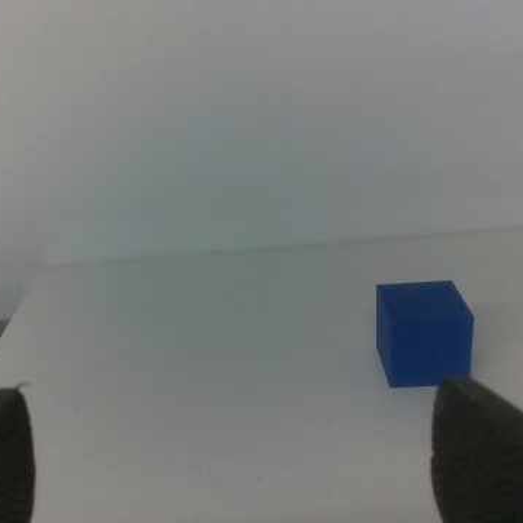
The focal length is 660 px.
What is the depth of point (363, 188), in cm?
61.0
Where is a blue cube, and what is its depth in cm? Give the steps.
Pixel: (424, 333)
Opposite edges: (424, 282), (424, 385)
Span in the image = 385 - 282 = 103 px
Actual span: about 6.7 cm
Depth = focal length * actual span / span in the image = 660 * 6.7 / 103 = 42.9 cm
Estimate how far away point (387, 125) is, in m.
0.583
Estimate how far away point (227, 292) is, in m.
0.569
